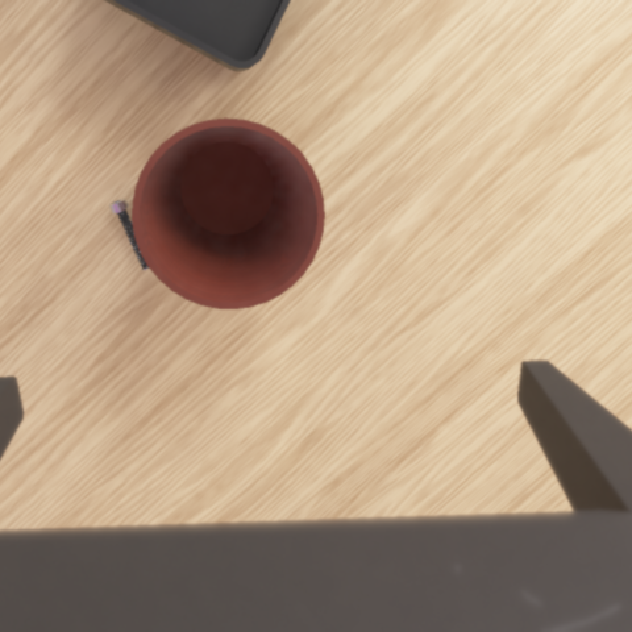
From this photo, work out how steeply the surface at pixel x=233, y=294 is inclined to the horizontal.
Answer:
83°
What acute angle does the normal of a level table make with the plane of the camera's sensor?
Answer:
71°
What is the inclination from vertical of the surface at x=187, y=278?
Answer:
7°
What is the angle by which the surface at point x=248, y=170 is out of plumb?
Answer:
90°
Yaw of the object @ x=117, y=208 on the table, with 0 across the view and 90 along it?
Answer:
70°
